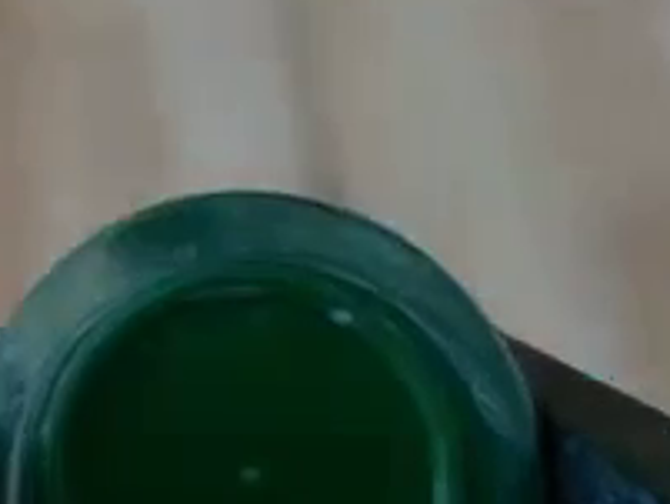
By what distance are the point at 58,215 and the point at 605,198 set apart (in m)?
0.151

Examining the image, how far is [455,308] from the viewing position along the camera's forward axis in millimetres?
85

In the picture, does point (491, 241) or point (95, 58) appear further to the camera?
point (95, 58)

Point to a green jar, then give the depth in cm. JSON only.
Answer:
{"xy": [251, 472], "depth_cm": 7.9}

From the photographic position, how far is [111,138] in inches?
12.52

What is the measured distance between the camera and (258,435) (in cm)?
7.9

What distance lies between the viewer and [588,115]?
0.303 meters

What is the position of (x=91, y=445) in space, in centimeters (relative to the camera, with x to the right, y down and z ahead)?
(-1.8, 1.4, 7.7)

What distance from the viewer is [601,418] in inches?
3.41

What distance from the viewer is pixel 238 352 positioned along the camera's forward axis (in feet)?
0.258

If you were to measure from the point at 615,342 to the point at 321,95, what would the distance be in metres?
0.102

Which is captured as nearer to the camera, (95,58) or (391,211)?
(391,211)

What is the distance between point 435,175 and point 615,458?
0.228 metres

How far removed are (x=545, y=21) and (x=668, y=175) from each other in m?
0.054

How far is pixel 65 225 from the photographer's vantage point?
0.312 metres

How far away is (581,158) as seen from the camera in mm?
300

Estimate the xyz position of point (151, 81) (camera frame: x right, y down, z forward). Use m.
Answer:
(-0.056, -0.052, 0.322)
